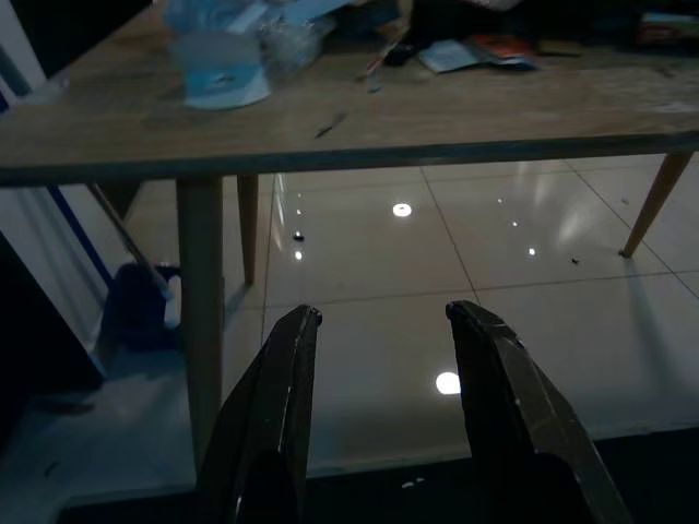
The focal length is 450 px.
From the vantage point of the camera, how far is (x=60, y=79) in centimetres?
44.1

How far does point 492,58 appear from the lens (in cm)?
42.8

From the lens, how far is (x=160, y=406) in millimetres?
975

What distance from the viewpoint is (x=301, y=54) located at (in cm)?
43.4

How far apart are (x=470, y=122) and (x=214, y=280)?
32.8 cm

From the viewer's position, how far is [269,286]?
1.25m

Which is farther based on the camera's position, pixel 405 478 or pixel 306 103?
pixel 405 478

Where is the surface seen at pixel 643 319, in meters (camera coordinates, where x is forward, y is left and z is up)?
(1.117, -0.722, -0.150)

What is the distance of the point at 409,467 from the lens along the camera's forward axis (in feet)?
2.80

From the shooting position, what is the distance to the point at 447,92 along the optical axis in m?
0.38

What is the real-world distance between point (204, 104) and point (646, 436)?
0.99 metres

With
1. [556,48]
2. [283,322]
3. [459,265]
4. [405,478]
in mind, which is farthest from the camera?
[459,265]

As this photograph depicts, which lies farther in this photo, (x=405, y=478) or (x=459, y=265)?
(x=459, y=265)

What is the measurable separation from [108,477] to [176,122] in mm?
808

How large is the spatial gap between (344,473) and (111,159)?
736 millimetres

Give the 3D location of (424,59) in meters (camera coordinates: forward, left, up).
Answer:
(0.442, -0.068, 0.198)

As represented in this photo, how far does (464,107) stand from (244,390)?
32.9 cm

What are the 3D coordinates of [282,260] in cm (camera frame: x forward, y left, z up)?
(133.2, 21.7, -0.3)

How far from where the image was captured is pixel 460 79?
40.3cm

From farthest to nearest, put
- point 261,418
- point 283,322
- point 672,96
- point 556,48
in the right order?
point 556,48 > point 672,96 > point 283,322 > point 261,418

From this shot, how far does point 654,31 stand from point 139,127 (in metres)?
0.48

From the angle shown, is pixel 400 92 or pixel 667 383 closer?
pixel 400 92

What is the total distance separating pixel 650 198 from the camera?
3.680 feet
